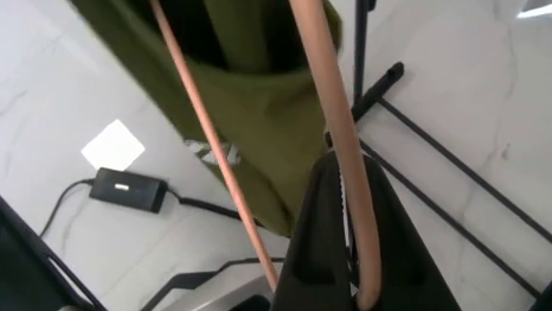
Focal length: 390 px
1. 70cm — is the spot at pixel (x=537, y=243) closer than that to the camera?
no
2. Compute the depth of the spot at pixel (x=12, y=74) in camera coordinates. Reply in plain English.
Maybe 130cm.
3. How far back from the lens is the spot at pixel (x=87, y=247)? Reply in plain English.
Depth: 108cm.
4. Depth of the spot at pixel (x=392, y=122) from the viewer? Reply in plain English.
Its depth is about 112cm.
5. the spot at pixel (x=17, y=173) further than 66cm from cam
yes
